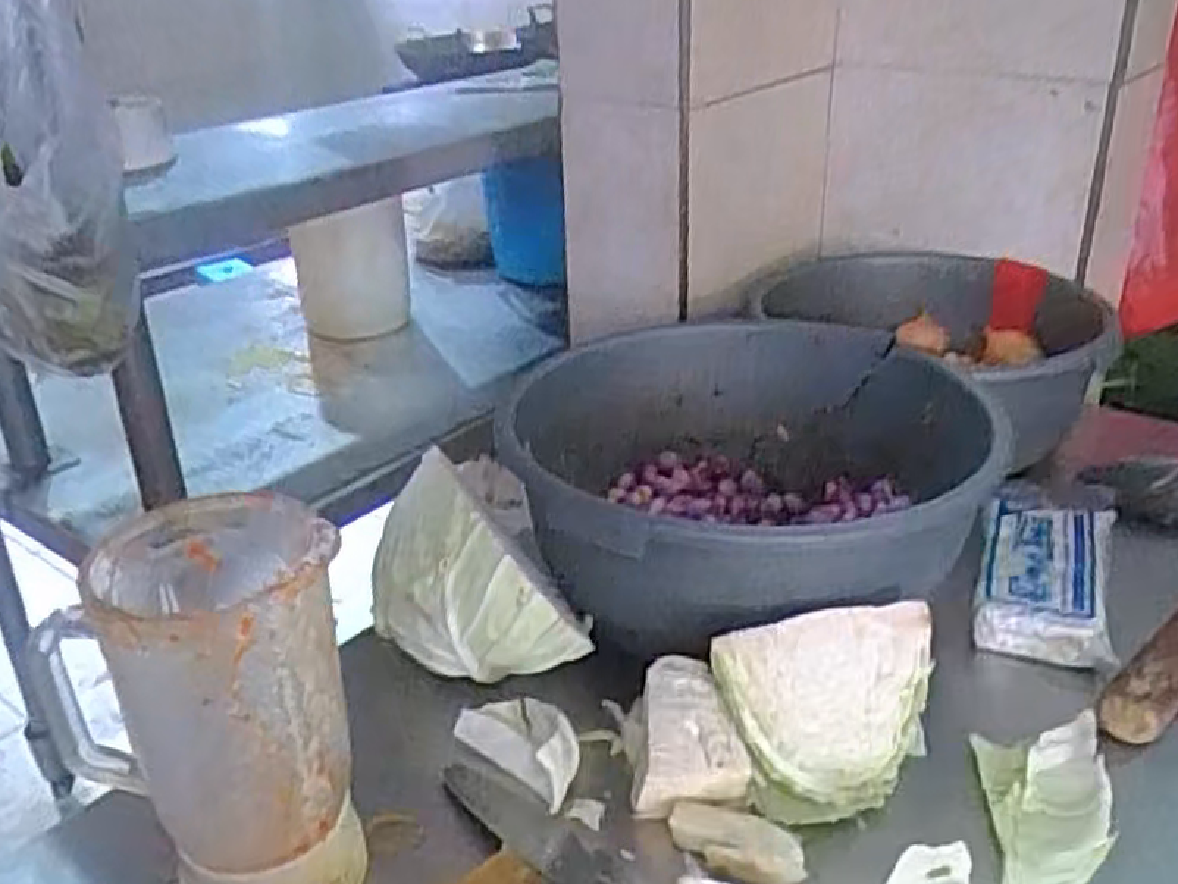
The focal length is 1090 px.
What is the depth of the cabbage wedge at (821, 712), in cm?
70.3
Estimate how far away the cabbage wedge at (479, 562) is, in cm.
77.8
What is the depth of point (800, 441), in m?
0.792
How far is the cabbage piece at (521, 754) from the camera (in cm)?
71.6
